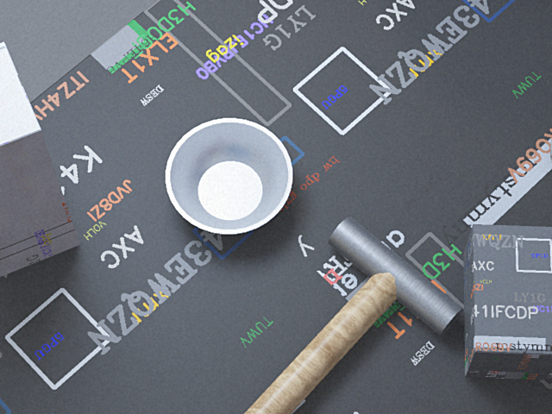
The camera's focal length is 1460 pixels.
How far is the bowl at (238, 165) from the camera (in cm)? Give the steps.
Actual size ≈ 9.5 cm
Opposite edges: (186, 219), (271, 133)
Size in the image = √((271 - 186)² + (219 - 133)²) = 121 px
Depth = focal length · actual size / size in the image = 1460 · 9.5 / 121 = 114.6 cm
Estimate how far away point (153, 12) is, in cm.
119.9
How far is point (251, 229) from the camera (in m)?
1.089
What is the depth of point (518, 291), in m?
1.037
